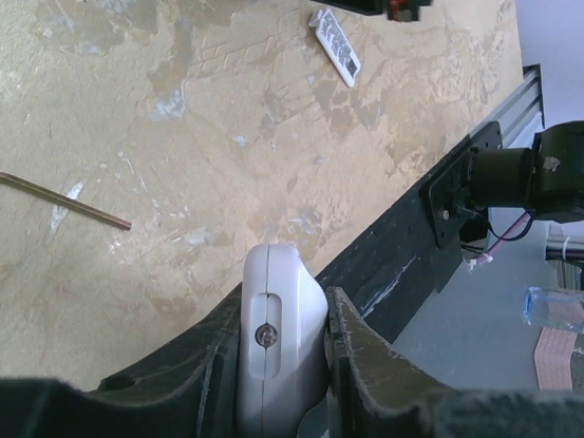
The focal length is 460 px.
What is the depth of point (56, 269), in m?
0.190
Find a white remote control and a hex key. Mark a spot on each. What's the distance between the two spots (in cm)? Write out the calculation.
White remote control: pixel (279, 346), depth ≈ 10.1 cm
Hex key: pixel (44, 192), depth ≈ 18.4 cm
Gap across the image ≈ 11.0 cm
Depth gap = 18.4 - 10.1 = 8.3 cm
Total distance = sqrt(gap across the image^2 + depth gap^2) = sqrt(11.0^2 + 8.3^2) = 13.8 cm
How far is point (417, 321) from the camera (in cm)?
43.0
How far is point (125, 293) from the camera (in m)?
0.213
